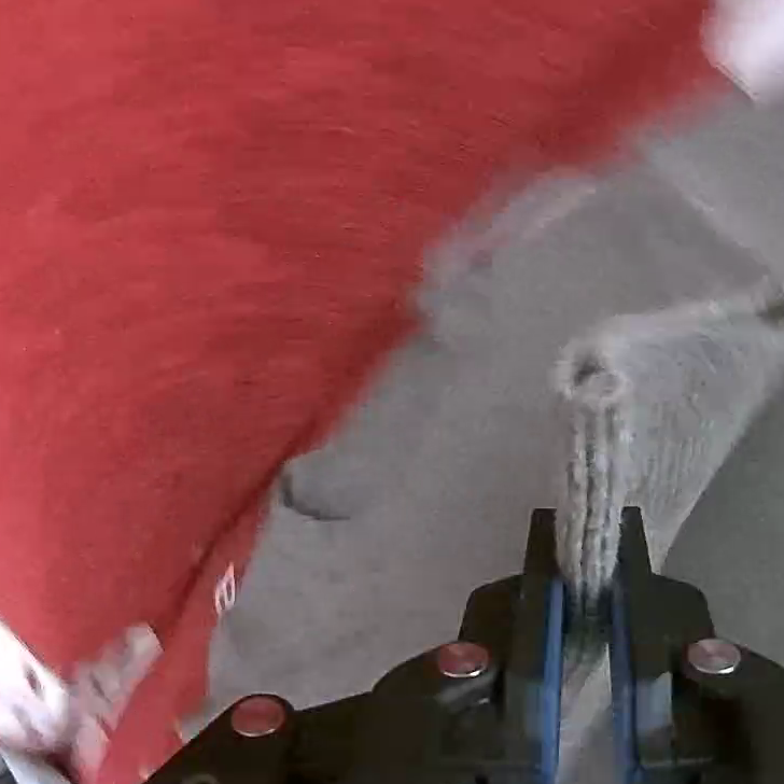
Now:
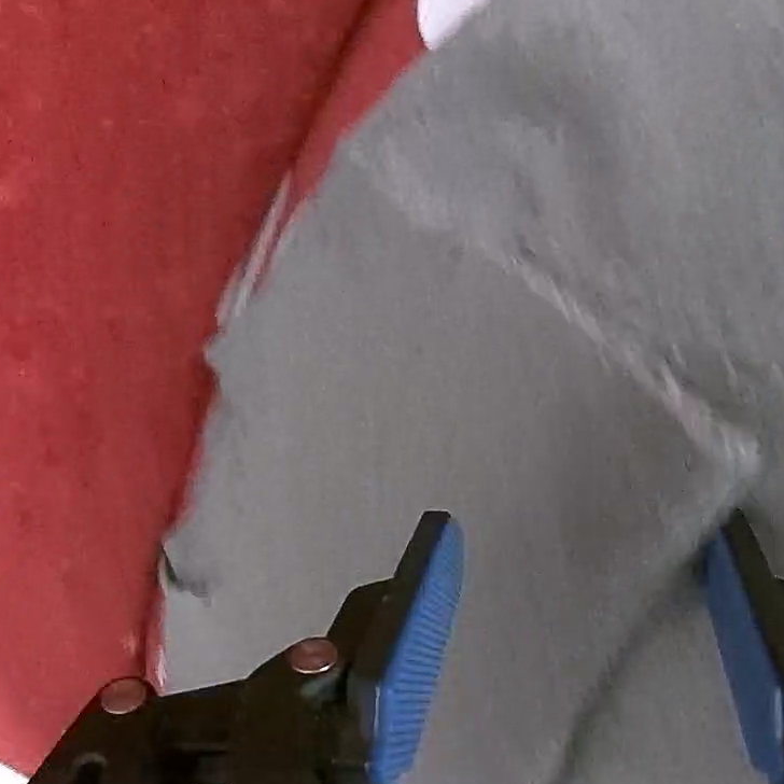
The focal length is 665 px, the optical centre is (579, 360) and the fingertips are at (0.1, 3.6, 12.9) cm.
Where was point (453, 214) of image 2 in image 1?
[759, 239]
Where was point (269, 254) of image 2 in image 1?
[529, 221]
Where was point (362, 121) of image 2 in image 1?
[679, 136]
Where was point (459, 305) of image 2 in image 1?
[745, 318]
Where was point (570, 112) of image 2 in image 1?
out of view
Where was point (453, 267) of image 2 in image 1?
[750, 284]
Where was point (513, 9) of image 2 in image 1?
out of view
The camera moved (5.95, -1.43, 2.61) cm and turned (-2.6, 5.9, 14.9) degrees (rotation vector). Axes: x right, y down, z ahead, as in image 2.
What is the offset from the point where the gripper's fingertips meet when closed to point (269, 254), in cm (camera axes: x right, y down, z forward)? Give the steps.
In image 1: (529, 221)
Lens distortion: too large to triangulate
Estimated depth ≈ 24.8 cm
Right of the camera ≈ -12.6 cm
Down from the camera ≈ -4.3 cm
Offset = (right, down, depth) − fingertips = (-12.6, -4.3, 24.8) − (0.1, 3.6, 12.9) = (-12.7, -7.9, 11.9) cm
Would the fingertips close on that exact spot? no
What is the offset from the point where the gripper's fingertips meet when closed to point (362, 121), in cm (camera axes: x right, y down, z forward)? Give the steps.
In image 1: (679, 136)
Lens distortion: too large to triangulate
Estimated depth ≈ 21.2 cm
Right of the camera ≈ -7.6 cm
Down from the camera ≈ -8.4 cm
Offset = (right, down, depth) − fingertips = (-7.6, -8.4, 21.2) − (0.1, 3.6, 12.9) = (-7.7, -12.0, 8.3) cm
Would the fingertips close on that exact spot? no
